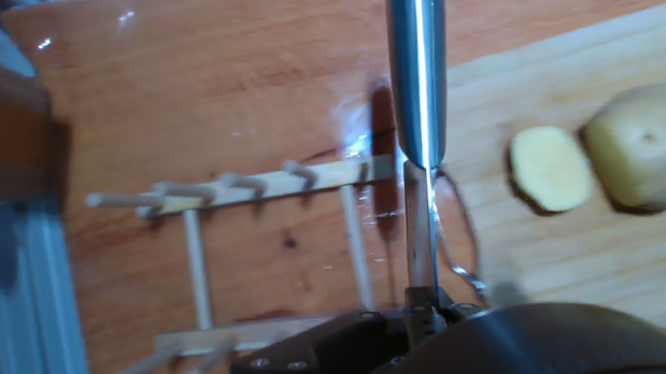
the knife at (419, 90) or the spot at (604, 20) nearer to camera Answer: the knife at (419, 90)
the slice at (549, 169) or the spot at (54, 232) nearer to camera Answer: the slice at (549, 169)
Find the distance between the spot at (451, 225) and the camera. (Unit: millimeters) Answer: 393 millimeters
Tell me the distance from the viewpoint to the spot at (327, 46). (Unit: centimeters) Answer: 41.4 centimeters
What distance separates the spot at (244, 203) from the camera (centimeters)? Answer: 41.3 centimeters
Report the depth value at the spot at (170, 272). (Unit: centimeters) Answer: 41.6 centimeters
